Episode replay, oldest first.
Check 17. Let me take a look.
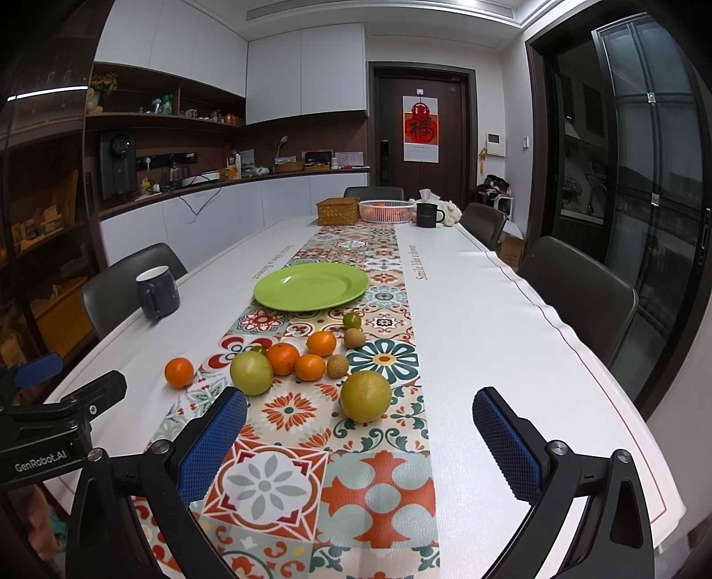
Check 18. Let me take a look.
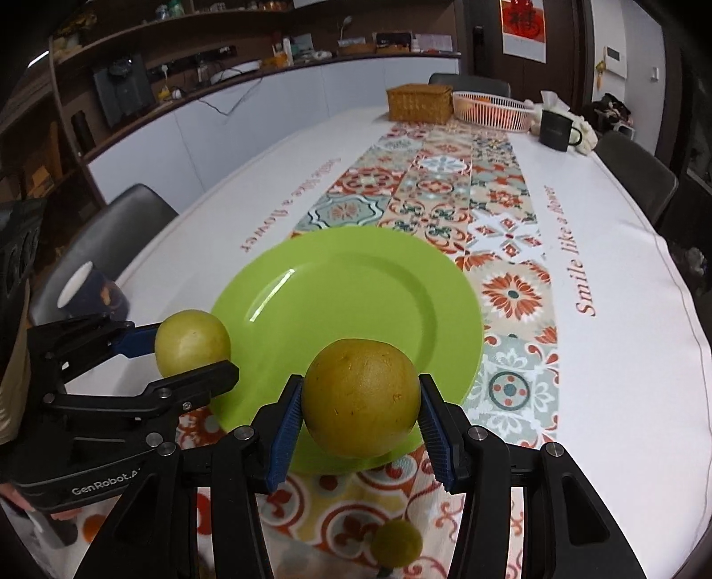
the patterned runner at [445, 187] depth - 0.35 meters
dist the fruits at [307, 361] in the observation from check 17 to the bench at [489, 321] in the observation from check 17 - 0.30 meters
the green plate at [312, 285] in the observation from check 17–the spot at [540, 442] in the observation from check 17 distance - 0.51 meters
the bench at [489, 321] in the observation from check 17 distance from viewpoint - 0.42 meters
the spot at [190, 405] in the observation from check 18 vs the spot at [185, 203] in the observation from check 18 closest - the spot at [190, 405] in the observation from check 18
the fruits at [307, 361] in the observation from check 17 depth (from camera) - 0.30 meters
